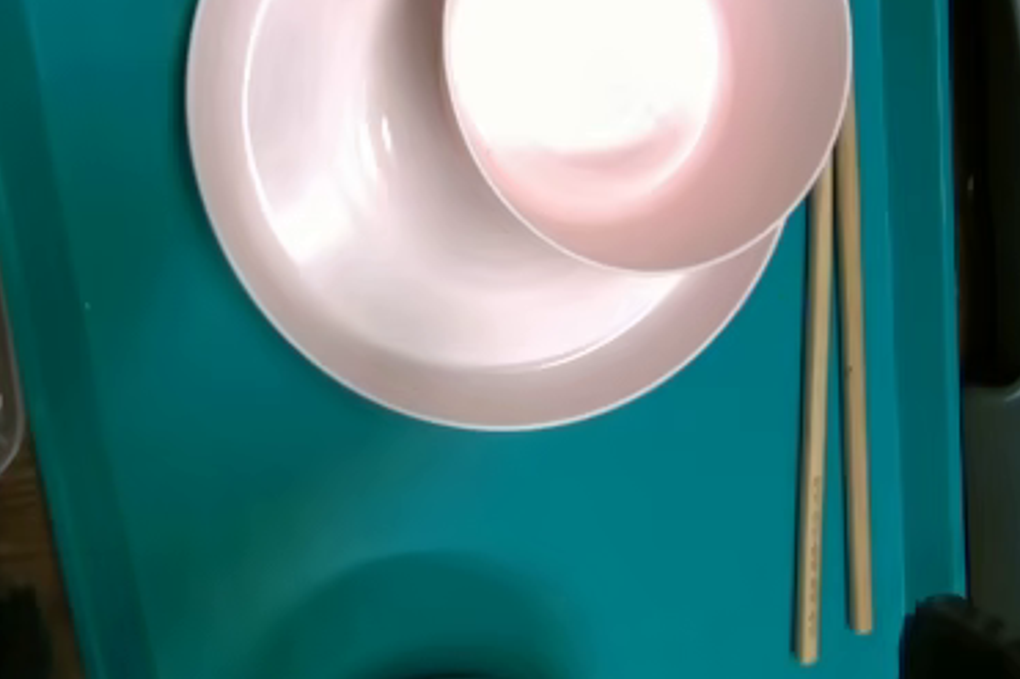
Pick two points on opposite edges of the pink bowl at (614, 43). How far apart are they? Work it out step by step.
True size ≈ 11.4 cm
Edges: (446, 43), (850, 43)
Size in pixels = 850 - 446 = 404 px
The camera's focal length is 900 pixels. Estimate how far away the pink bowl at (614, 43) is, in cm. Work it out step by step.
Depth = focal length * true size / size in pixels = 900 * 11.4 / 404 = 25.4 cm
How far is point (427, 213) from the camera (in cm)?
27.0
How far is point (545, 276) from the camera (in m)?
0.28
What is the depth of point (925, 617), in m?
0.09
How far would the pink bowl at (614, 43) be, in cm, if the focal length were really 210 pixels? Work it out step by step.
Depth = focal length * true size / size in pixels = 210 * 11.4 / 404 = 5.9 cm
